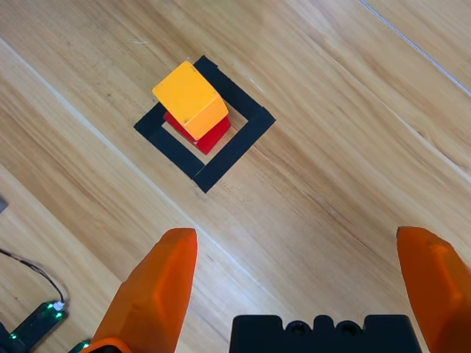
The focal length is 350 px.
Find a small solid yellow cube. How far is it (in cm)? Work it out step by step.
Position in the image: (190, 98)
Edges: (169, 74), (214, 125)
Apparent size = sqrt((214 - 169)^2 + (125 - 74)^2) = 68 px
Actual size: about 5.4 cm
Depth = focal length * actual size / apparent size = 350 * 5.4 / 68 = 27.8 cm
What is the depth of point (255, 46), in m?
0.36
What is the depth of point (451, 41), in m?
0.35
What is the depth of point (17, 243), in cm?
34.1
